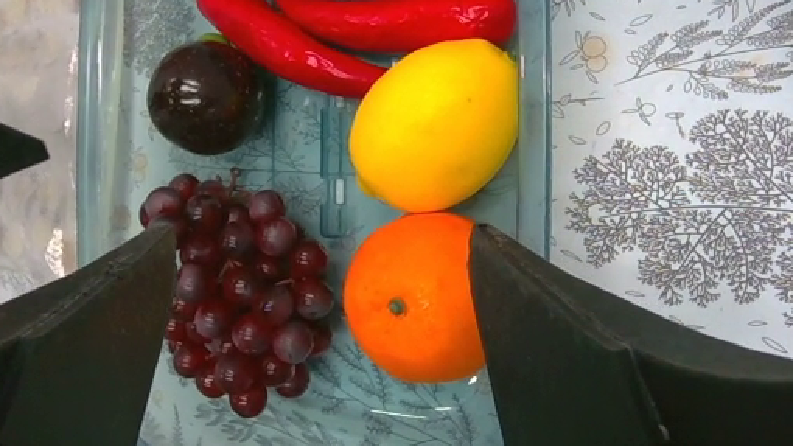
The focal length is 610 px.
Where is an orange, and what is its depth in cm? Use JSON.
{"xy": [408, 289], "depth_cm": 24.5}
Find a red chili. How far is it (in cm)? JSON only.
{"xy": [266, 36], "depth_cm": 32.0}
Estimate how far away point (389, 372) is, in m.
0.26
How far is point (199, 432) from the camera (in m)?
0.40
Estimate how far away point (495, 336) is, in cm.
12.8
